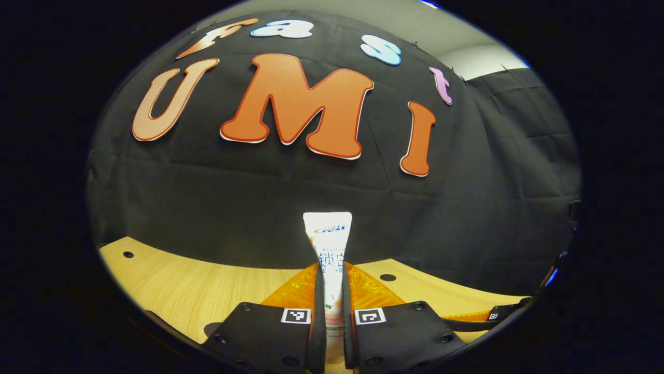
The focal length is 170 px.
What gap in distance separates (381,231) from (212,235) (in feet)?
1.799

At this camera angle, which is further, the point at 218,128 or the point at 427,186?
the point at 427,186

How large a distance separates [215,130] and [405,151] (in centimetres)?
60.0

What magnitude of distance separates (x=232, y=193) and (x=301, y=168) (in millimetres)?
194

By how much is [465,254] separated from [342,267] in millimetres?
999

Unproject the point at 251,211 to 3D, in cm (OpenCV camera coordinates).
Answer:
(-20.6, 5.8, 39.0)

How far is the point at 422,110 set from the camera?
1.806 feet

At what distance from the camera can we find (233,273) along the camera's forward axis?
0.385 metres

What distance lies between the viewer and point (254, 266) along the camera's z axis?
43.1 centimetres

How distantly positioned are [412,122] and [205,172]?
0.705 m

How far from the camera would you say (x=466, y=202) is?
0.668 m

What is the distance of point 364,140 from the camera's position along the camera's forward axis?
46.9cm

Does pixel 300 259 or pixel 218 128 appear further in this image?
pixel 300 259

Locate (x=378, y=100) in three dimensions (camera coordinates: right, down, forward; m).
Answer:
(0.160, -0.345, 0.464)

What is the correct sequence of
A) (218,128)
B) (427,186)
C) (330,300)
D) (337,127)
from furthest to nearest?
(427,186) > (337,127) > (218,128) > (330,300)

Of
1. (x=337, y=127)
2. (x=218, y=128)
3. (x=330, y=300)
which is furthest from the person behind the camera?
(x=337, y=127)

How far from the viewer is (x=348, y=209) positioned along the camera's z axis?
49.3cm

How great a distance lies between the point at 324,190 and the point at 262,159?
0.190 metres

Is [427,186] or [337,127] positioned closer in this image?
[337,127]

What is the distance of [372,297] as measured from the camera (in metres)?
0.078

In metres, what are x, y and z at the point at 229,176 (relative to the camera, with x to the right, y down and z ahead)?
(-0.249, -0.040, 0.350)

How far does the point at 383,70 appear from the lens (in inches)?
17.76

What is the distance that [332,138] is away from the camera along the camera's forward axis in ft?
1.406
